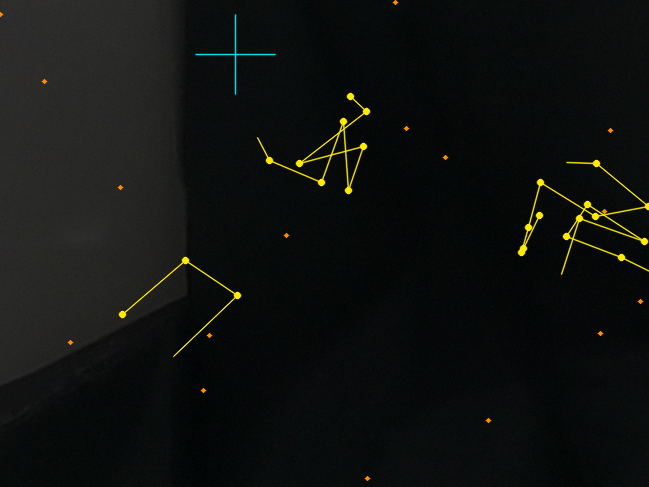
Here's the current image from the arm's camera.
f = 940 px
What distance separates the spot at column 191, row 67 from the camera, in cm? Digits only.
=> 12.8
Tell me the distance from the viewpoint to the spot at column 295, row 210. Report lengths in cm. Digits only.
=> 13.7
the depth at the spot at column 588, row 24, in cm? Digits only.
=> 12.7
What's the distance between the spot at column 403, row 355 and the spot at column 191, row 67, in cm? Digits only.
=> 6.0
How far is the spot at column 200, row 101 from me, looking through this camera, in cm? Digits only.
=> 12.9
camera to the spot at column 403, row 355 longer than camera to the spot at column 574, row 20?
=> yes
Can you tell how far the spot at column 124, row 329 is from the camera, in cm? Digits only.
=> 13.5
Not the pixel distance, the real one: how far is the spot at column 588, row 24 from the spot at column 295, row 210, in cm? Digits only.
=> 4.9
